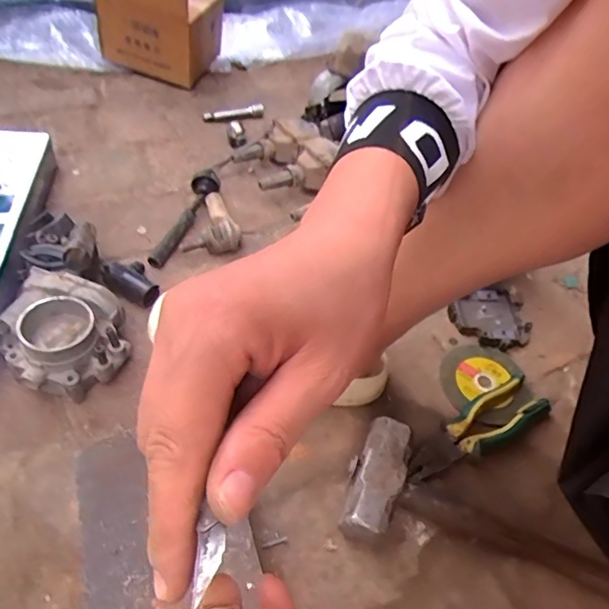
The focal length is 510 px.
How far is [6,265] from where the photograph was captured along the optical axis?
0.52 metres

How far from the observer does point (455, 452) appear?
20.09 inches

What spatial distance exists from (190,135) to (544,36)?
678 mm

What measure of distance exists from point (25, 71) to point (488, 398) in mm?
866

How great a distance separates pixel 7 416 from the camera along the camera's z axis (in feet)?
1.55

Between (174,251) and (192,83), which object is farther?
(192,83)

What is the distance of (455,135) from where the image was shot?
293 mm

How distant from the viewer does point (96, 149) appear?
2.465ft

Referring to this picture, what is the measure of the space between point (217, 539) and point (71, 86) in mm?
887

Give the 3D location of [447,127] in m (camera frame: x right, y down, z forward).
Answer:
(0.081, -0.100, 0.288)

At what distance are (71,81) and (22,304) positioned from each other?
521mm

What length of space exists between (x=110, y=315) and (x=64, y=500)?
17.8 cm

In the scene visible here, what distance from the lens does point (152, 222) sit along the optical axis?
0.68 metres

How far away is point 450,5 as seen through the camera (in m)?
0.28

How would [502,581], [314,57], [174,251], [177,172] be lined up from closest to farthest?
[502,581] < [174,251] < [177,172] < [314,57]

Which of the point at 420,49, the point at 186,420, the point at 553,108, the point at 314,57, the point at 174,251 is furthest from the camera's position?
the point at 314,57

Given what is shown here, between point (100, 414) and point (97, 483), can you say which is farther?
point (100, 414)

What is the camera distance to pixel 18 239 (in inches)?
21.26

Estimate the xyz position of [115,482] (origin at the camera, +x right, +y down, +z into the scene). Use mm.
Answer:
(-146, 138, 392)

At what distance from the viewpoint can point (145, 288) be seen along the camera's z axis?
572 millimetres

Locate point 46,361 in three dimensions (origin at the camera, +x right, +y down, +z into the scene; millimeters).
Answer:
(-235, 52, 462)

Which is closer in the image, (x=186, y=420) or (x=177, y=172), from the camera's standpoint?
(x=186, y=420)

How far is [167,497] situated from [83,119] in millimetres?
795
